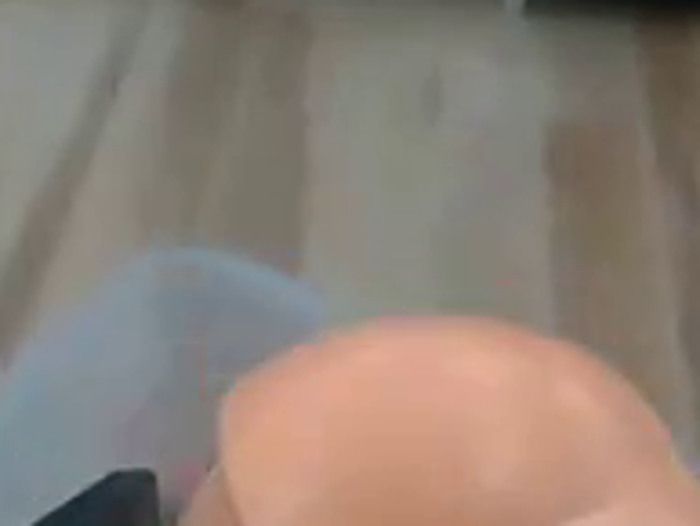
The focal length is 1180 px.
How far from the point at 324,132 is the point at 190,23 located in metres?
0.099

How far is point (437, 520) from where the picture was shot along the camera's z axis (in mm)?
83

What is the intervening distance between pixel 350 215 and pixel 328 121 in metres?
0.059

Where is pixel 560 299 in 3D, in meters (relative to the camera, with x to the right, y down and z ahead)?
(0.073, 0.013, 0.413)

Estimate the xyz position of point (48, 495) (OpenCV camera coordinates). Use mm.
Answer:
(-74, 57, 286)

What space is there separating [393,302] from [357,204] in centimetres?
5.4

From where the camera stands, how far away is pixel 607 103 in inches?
19.69

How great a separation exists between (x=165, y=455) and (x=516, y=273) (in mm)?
158

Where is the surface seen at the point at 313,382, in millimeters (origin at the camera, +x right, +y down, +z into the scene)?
(-3, 9, 92)

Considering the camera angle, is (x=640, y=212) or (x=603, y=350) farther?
(x=640, y=212)

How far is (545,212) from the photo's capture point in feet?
1.469

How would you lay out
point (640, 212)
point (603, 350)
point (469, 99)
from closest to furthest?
1. point (603, 350)
2. point (640, 212)
3. point (469, 99)

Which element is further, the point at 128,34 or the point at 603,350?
the point at 128,34

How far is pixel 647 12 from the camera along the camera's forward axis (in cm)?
55.4

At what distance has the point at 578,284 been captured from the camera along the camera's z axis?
1.378 feet

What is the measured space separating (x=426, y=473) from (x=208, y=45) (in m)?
0.455

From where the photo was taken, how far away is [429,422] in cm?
8.7

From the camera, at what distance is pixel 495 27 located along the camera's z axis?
0.540m

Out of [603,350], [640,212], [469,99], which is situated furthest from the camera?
[469,99]

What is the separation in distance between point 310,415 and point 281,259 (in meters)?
0.335

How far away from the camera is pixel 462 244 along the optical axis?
43.2cm

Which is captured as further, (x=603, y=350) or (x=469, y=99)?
(x=469, y=99)

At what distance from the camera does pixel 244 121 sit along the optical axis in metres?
0.482
